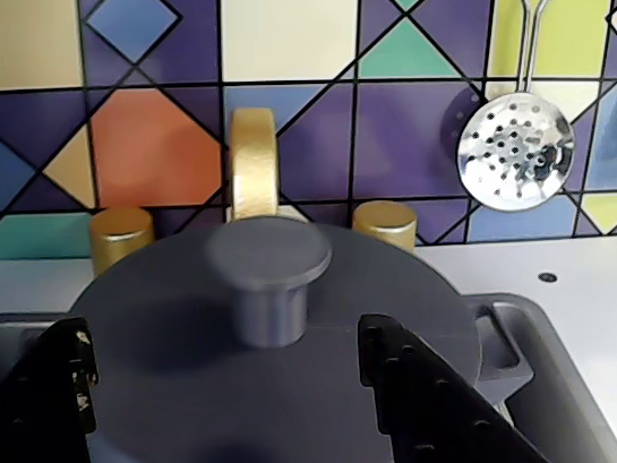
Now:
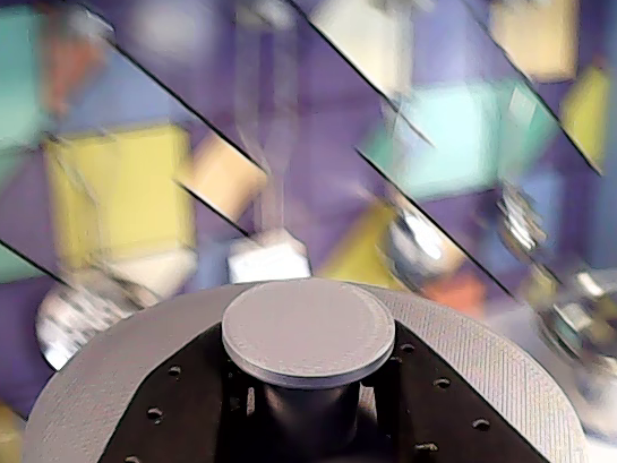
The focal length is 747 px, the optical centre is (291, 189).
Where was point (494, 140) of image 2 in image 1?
out of view
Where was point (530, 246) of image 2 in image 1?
out of view
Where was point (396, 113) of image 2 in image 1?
out of view
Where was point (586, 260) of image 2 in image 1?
out of view
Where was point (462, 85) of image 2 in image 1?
out of view
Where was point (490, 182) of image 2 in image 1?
out of view
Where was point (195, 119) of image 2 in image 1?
out of view
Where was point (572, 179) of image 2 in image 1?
out of view
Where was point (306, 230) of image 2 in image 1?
out of view
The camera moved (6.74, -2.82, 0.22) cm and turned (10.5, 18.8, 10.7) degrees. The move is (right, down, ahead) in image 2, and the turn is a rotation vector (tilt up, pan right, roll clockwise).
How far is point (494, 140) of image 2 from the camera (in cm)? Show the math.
Match in image 1: out of view, so can't triangulate
Depth by eye ~ 39.7 cm
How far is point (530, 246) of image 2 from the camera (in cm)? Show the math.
Match in image 1: out of view, so can't triangulate
Depth by eye ~ 43.0 cm
